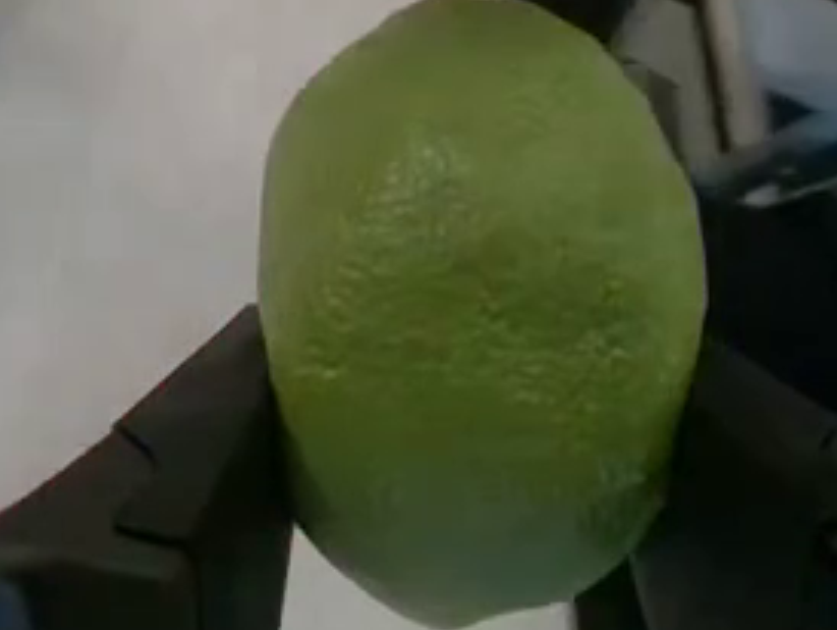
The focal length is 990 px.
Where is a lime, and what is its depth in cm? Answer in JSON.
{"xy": [484, 304], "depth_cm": 7.6}
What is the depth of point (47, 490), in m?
0.065
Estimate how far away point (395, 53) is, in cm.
8.6
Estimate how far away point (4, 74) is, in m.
0.258
